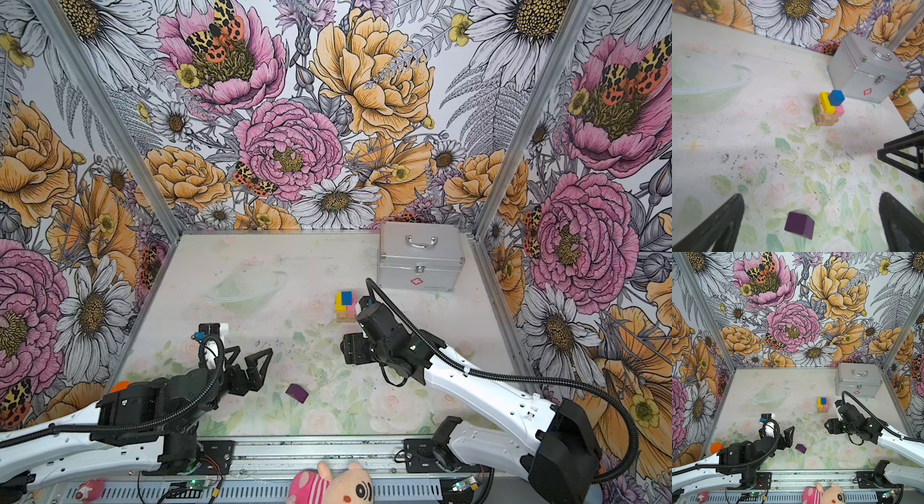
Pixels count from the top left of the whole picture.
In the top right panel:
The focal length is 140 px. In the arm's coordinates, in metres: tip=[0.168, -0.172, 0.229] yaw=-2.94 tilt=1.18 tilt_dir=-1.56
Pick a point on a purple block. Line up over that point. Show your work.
Purple block: pixel (799, 226)
Going straight down, the gripper lands at: (760, 227)
Error right in the picture ~ 0.067 m
Error up in the picture ~ 0.002 m
Picture right, in the arm's axes = (cos(yaw), sin(yaw)) = (cos(-2.94), sin(-2.94)) = (-0.980, -0.200)
Picture up, in the arm's axes = (-sin(yaw), cos(yaw)) = (0.200, -0.980)
Move = error right * picture right + error up * picture up = 0.067 * (-0.980, -0.200) + 0.002 * (0.200, -0.980) = (-0.065, -0.015) m
Goal = tip + move = (0.168, -0.172) + (-0.065, -0.015) = (0.103, -0.187) m
Length of the move = sqrt((-0.065)**2 + (-0.015)**2) = 0.067 m
Lined up before moving (within 0.02 m)? 0.067 >= 0.02, so no
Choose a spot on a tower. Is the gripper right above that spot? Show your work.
Tower: pixel (828, 109)
Going straight down, the gripper lands at: (760, 227)
Error right in the picture ~ 0.116 m
Error up in the picture ~ 0.241 m
Picture right, in the arm's axes = (cos(yaw), sin(yaw)) = (cos(-2.94), sin(-2.94)) = (-0.980, -0.200)
Picture up, in the arm's axes = (-sin(yaw), cos(yaw)) = (0.200, -0.980)
Move = error right * picture right + error up * picture up = 0.116 * (-0.980, -0.200) + 0.241 * (0.200, -0.980) = (-0.065, -0.259) m
Goal = tip + move = (0.168, -0.172) + (-0.065, -0.259) = (0.103, -0.431) m
Length of the move = sqrt((-0.065)**2 + (-0.259)**2) = 0.267 m
Lined up (within 0.02 m)? 0.267 >= 0.02, so no
